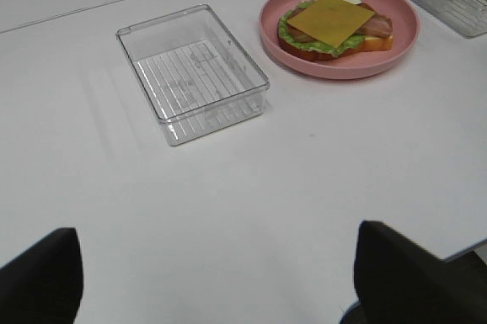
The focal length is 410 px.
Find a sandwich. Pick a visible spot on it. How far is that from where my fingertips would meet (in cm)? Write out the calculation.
Where the fingertips would meet: at (215, 253), depth ~ 12.1 cm
Sandwich: at (327, 28), depth ~ 54.7 cm
Ahead = object depth - fingertip depth = 54.7 - 12.1 = 42.6 cm
Right of the fingertips ~ 14.6 cm
Down from the fingertips ~ -18.4 cm
Straight-line distance = sqrt(ahead**2 + right**2 + down**2) = sqrt(42.6**2 + 14.6**2 + (-18.4)**2) = 48.6 cm
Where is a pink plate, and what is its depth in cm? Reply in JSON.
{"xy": [362, 65], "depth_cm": 53.8}
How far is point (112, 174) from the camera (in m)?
0.456
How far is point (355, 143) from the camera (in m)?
0.463
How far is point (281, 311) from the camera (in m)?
0.349
